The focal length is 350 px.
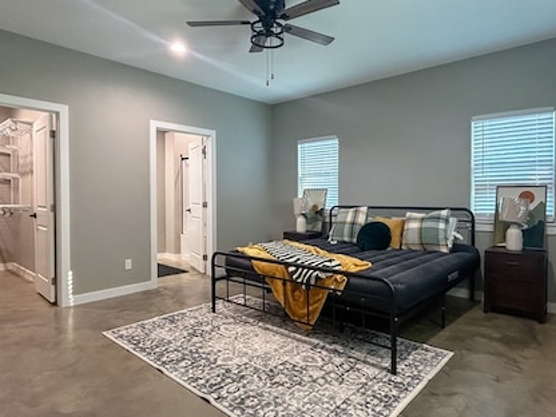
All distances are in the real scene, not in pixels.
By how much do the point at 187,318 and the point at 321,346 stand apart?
4.76 feet

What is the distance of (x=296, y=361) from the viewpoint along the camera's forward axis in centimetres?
257

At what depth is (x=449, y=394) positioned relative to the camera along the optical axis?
2.09 meters

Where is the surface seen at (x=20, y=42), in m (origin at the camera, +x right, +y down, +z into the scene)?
(-2.56, -1.68, 3.75)

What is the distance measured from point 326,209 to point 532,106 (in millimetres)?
2982

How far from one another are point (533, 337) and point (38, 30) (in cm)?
538

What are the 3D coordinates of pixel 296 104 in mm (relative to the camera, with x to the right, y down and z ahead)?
(331, -1739, 5855)

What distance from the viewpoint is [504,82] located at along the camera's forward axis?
364 cm

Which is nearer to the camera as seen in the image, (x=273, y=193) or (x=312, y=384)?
(x=312, y=384)

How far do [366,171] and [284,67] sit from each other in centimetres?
180

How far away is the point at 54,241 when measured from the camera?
416 cm

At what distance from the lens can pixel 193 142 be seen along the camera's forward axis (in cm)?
584

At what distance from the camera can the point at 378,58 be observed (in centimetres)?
400

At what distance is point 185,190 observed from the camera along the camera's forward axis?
6729 mm

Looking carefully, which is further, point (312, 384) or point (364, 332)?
point (364, 332)

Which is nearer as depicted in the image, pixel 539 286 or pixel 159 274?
pixel 539 286

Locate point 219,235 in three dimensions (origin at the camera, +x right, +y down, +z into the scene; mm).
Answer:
(-872, 420, 5589)

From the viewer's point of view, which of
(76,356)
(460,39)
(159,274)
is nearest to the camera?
(76,356)

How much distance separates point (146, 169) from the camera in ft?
15.5

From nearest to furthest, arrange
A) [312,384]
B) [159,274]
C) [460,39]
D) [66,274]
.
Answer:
[312,384]
[460,39]
[66,274]
[159,274]

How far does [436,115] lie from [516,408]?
10.7 feet

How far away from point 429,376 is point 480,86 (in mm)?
3221

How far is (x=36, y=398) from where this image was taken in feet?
7.54
